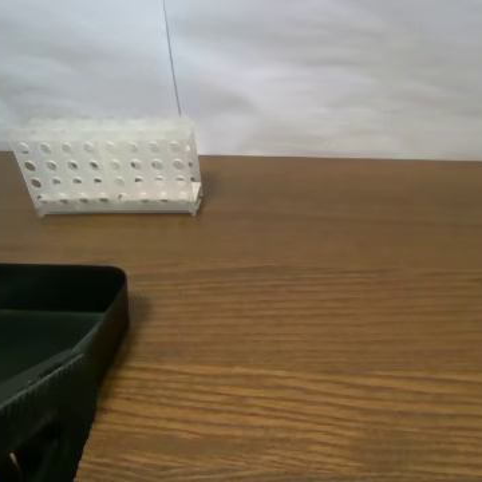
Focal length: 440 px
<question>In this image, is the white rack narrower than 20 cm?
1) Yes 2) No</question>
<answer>1</answer>
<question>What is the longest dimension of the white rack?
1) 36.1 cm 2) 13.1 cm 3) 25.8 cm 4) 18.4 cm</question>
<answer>4</answer>
